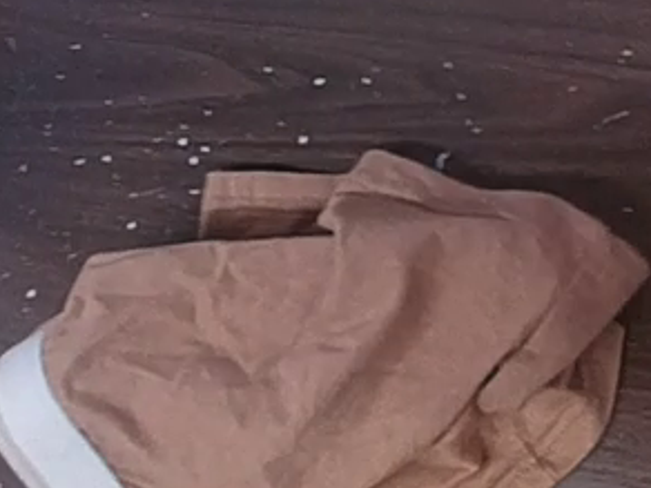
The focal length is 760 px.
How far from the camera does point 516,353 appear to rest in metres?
0.22

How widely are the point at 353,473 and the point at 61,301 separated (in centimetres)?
18.7

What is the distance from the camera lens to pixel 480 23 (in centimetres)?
28.3

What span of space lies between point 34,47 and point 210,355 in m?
0.25

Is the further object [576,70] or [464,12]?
[464,12]

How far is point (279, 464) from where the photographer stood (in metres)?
0.24

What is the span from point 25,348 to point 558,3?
0.794 ft

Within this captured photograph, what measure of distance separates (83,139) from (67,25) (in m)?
0.08

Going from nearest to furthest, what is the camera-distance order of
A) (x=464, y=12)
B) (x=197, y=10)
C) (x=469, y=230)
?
(x=469, y=230), (x=464, y=12), (x=197, y=10)

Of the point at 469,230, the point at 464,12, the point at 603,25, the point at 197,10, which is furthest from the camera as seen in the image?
the point at 197,10

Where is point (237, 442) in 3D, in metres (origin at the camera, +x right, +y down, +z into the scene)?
(-0.029, 0.064, 0.239)

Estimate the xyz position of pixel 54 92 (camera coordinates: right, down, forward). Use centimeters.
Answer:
(-14.9, -7.8, 38.9)

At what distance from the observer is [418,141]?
285 mm

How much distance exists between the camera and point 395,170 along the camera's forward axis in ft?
0.89

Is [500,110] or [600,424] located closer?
[600,424]

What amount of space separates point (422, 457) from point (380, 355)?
0.135ft

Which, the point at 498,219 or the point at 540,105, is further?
the point at 540,105

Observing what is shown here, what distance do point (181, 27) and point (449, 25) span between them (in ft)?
0.45

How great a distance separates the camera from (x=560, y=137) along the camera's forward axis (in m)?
0.26

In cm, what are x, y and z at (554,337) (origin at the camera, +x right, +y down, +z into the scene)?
(6.8, 2.9, 22.0)

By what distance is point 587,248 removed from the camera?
225mm

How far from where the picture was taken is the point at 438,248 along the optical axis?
0.23 m

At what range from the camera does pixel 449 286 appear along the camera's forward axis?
22.4 cm
